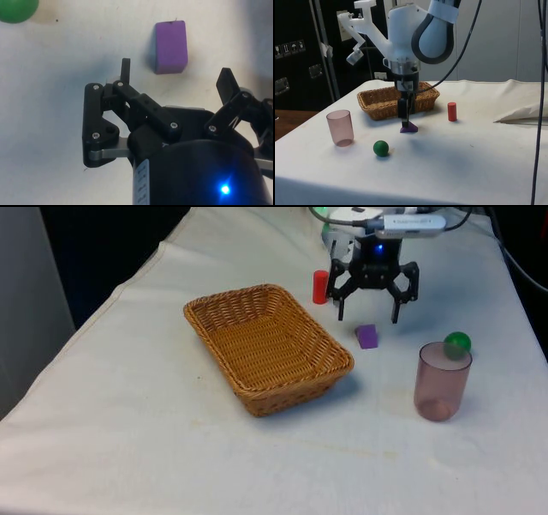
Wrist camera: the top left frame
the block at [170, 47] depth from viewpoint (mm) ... 248
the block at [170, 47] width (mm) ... 29
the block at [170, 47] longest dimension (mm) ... 52
